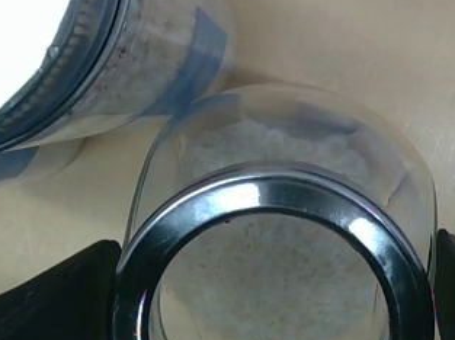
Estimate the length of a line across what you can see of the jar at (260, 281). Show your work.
Actual size: about 6.6 cm
Edges: (118, 279), (430, 284)
Size in the image = sqrt((430 - 118)^2 + (284 - 279)^2) = 312 px
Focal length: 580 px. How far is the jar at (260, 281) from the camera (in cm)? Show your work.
Distance = focal length * actual size / size in the image = 580 * 6.6 / 312 = 12.3 cm
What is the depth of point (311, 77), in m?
0.217
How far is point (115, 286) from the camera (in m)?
0.120
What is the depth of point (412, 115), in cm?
21.9
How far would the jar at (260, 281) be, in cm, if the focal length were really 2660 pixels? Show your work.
Distance = focal length * actual size / size in the image = 2660 * 6.6 / 312 = 56.3 cm
